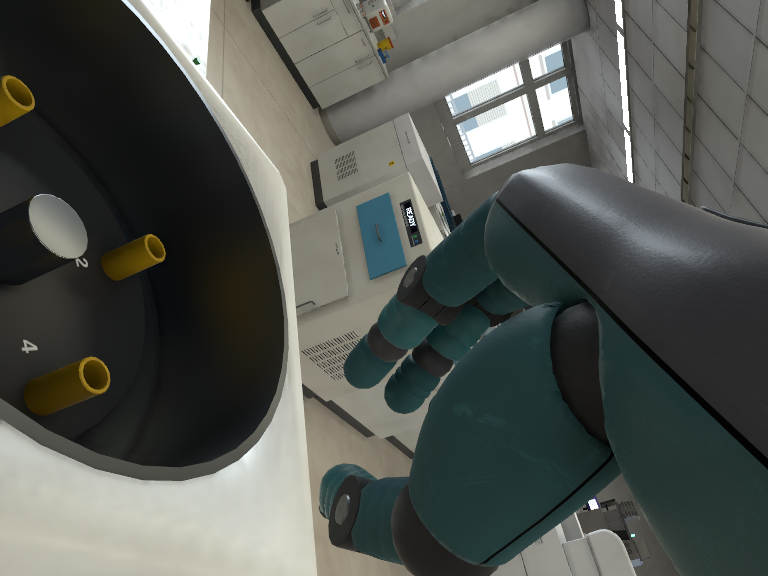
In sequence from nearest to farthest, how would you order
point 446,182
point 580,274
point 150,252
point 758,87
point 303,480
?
point 580,274, point 303,480, point 150,252, point 758,87, point 446,182

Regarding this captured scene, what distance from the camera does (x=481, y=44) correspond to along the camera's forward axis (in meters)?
5.881

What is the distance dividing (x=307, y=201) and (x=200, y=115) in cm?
426.7

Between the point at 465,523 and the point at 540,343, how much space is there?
3.3cm

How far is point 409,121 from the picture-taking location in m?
4.895

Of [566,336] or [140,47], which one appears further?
[140,47]

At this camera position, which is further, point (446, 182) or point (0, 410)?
point (446, 182)

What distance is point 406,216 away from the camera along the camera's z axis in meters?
2.697

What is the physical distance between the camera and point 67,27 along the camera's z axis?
1.324 ft

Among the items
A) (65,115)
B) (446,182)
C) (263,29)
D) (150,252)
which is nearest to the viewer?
(150,252)

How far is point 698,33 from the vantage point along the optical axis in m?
3.579

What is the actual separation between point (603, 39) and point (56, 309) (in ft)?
20.391

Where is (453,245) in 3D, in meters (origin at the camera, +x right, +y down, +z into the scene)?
(0.018, -0.011, 0.145)

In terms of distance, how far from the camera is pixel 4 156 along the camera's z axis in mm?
383

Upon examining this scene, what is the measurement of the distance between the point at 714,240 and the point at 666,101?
526.9 cm

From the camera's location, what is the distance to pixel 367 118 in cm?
625.1

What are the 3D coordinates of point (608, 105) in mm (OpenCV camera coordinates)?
(2520, -2049, 6255)

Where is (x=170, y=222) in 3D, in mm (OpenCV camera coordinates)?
(-195, -60, 509)

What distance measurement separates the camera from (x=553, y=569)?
3.679 meters

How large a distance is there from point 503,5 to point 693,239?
6.973m

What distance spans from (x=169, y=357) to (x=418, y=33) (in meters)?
6.507

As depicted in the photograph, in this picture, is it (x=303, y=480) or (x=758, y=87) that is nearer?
(x=303, y=480)

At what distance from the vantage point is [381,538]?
0.375ft
